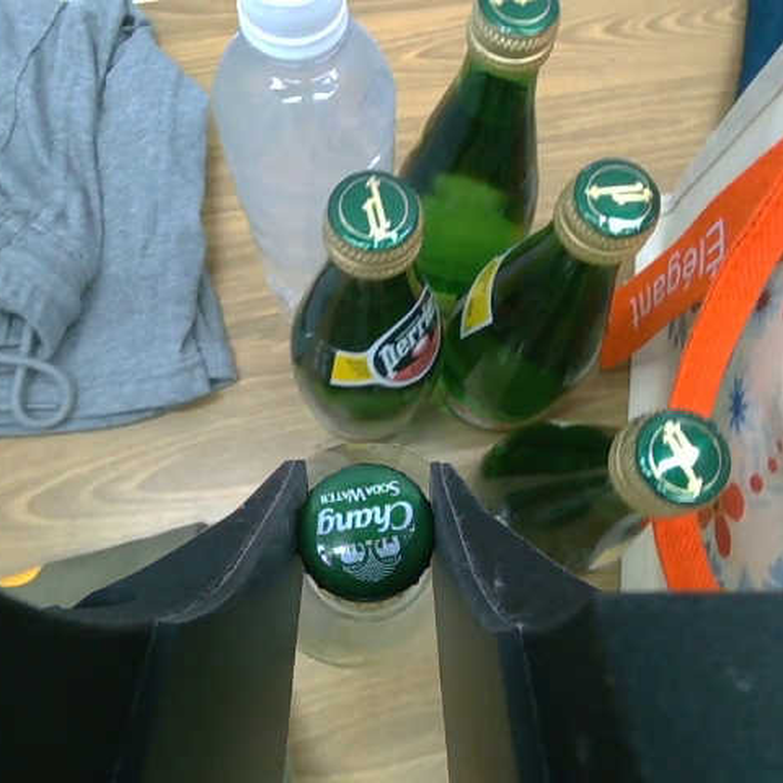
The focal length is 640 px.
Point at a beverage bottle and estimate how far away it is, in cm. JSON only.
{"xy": [304, 90], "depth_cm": 19.6}
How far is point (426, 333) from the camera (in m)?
0.24
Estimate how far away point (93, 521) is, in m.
0.33
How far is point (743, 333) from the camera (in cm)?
23.4
